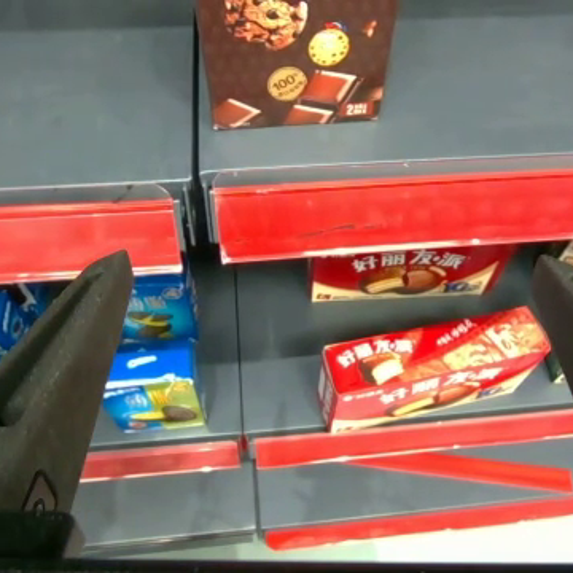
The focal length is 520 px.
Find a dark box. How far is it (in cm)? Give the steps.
Pixel: (293, 58)
Opposite edges: (204, 65), (387, 65)
Apparent size = 387 - 204 = 183 px
Physical size ~ 10.3 cm
Distance = focal length * physical size / apparent size = 520 * 10.3 / 183 = 29.3 cm
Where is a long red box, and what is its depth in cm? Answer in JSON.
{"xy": [438, 366], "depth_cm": 56.6}
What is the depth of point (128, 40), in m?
0.352
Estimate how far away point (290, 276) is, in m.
0.750
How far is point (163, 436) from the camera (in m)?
0.613
